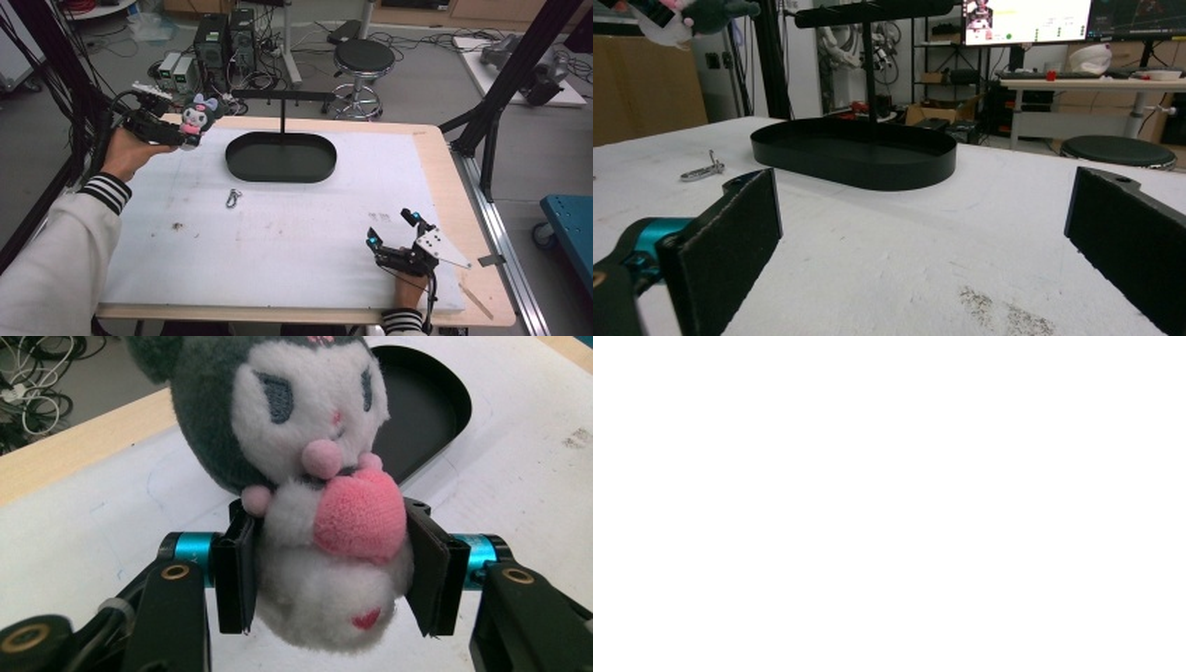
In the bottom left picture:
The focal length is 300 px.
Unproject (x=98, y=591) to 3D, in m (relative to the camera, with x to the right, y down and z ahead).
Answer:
(-0.158, 0.071, 0.241)

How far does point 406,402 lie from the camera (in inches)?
14.86

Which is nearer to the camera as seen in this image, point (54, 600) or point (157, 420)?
point (54, 600)

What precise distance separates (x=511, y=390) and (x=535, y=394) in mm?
35

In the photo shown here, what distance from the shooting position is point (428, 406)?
14.93 inches

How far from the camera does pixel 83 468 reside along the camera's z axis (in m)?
0.31

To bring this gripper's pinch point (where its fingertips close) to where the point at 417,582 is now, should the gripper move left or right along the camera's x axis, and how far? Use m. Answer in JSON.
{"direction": "right", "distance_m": 0.022}

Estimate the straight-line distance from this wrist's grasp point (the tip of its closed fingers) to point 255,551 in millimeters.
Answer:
37

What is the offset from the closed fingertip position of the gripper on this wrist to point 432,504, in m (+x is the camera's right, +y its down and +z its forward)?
(0.134, -0.005, 0.204)

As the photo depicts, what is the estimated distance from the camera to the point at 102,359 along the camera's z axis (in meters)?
1.19

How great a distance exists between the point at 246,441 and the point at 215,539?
0.03 m

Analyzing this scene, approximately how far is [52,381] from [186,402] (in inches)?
56.07

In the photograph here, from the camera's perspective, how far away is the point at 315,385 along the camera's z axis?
0.06m

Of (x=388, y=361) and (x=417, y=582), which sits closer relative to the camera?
(x=417, y=582)

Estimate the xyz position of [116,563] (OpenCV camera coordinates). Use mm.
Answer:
(-149, 51, 252)

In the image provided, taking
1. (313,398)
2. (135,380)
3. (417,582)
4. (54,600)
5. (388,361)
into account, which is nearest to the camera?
(313,398)

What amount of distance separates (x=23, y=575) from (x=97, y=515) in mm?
68

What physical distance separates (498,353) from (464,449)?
21.0cm

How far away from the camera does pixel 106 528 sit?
0.26m

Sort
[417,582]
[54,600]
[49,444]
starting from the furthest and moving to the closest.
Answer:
1. [49,444]
2. [54,600]
3. [417,582]

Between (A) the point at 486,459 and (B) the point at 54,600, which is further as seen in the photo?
(A) the point at 486,459

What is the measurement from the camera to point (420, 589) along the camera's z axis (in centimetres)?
8.0

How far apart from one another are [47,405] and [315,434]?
4.423 ft

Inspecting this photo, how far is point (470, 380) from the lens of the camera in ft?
1.35

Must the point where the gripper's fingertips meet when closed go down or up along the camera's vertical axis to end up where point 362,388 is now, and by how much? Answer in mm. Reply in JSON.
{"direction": "up", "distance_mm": 31}

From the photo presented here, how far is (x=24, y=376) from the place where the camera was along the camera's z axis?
1.09 metres

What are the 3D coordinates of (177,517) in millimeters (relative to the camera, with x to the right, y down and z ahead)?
(-109, 13, 278)
